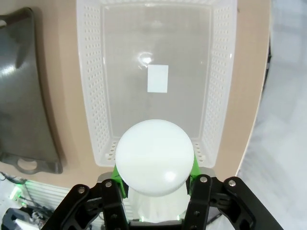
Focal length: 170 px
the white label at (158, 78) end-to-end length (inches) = 2.0
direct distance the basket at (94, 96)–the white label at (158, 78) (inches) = 4.5
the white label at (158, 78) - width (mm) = 35
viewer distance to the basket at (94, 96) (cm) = 26.1
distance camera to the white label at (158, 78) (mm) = 300
